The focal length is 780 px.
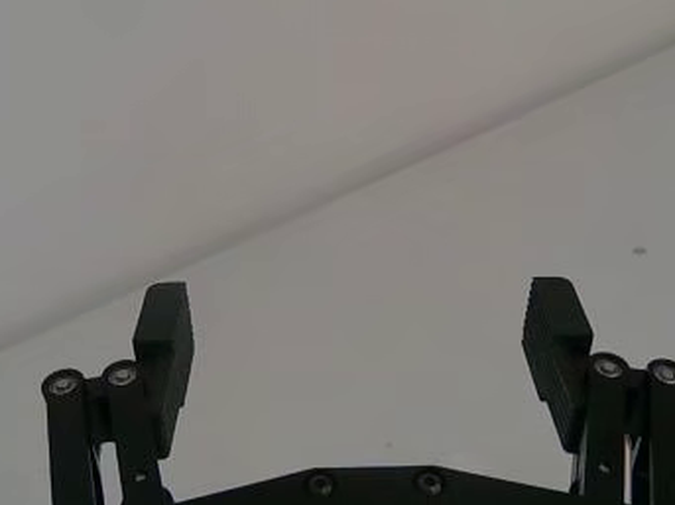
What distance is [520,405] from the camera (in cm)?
32.7

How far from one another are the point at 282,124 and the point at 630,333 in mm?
229

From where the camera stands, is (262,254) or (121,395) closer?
(121,395)

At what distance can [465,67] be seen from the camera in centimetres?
49.8

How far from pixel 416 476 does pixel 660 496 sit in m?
0.04

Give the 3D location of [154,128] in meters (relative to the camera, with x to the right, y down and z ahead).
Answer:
(-0.101, -0.069, 0.424)

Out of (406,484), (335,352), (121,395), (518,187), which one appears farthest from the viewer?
(518,187)

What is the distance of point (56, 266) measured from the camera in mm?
436

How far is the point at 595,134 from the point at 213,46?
24.5cm

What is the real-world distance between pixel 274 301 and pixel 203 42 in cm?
14.6

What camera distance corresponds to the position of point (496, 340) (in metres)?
0.36

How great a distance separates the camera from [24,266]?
1.402 feet

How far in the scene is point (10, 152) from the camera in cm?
39.5

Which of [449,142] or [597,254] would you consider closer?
[597,254]

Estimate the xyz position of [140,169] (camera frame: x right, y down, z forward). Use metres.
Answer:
(-0.111, -0.047, 0.433)

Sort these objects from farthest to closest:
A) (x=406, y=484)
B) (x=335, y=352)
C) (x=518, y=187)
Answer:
(x=518, y=187) → (x=335, y=352) → (x=406, y=484)

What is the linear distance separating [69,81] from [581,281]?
0.28m

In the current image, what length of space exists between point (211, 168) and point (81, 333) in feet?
0.39

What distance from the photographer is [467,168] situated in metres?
0.49

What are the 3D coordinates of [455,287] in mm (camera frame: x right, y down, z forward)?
(61, 18, 401)

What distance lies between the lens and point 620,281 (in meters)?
0.37

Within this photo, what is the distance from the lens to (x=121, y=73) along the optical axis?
400 mm

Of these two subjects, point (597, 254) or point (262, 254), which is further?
point (262, 254)
